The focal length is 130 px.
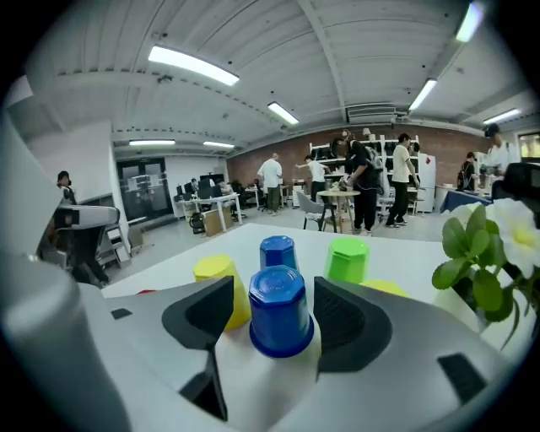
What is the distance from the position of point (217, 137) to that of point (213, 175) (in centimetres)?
201.7

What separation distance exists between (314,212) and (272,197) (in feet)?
7.11

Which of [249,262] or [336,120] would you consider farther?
[336,120]

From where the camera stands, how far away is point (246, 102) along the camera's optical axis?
2.35 m

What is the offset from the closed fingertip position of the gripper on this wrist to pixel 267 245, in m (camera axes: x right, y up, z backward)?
(0.002, 0.013, -0.061)

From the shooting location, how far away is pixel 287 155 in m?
4.57

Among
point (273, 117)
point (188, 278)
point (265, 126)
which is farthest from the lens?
point (265, 126)

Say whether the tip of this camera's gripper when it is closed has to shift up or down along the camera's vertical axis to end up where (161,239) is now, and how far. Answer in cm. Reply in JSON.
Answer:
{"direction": "down", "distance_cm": 52.9}

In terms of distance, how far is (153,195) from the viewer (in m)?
3.86

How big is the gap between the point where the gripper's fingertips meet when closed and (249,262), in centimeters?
17.8

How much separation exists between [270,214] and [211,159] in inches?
175.45

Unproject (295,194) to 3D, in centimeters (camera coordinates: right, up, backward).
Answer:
(84.2, 72.4, -421.3)

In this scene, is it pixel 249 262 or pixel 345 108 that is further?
pixel 345 108

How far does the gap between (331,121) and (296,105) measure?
152.2 cm

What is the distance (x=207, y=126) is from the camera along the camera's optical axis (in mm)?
3095

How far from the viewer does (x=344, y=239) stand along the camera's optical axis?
0.16 meters

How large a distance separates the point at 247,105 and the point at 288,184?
118.38 inches

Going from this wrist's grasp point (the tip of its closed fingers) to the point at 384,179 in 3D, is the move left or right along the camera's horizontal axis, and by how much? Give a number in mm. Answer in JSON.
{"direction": "right", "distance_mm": 1617}

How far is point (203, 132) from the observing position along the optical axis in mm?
3472

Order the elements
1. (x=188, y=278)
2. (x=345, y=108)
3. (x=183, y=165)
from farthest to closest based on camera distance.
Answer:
(x=183, y=165) → (x=345, y=108) → (x=188, y=278)

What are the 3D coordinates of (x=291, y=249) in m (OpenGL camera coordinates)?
(0.027, -0.044, -0.163)

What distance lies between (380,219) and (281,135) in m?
4.33

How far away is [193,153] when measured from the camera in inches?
180.88

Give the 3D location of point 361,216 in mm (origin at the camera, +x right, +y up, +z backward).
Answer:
(1427, -7, -1761)

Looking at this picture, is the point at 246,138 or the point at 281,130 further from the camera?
the point at 246,138

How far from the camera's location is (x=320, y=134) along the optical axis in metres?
3.73

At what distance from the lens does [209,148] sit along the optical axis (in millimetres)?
4634
